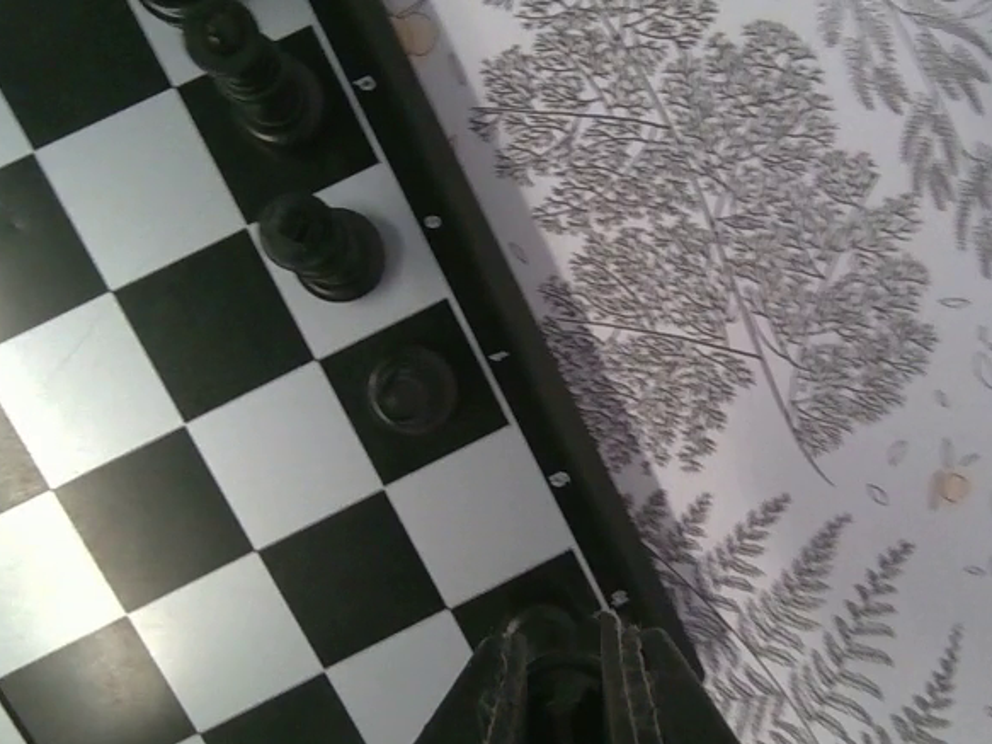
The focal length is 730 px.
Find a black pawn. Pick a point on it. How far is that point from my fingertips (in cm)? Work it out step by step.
Where the fingertips would meet: at (577, 675), depth ≈ 9.5 cm
Black pawn: at (412, 378), depth ≈ 15.8 cm
Forward = object depth - fingertip depth = 15.8 - 9.5 = 6.3 cm
Right of the fingertips ≈ -3.4 cm
Down from the fingertips ≈ -4.2 cm
Total distance = sqrt(forward^2 + right^2 + down^2) = sqrt(6.3^2 + (-3.4)^2 + (-4.2)^2) = 8.3 cm
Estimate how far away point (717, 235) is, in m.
0.183
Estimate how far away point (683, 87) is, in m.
0.178
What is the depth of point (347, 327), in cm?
15.9
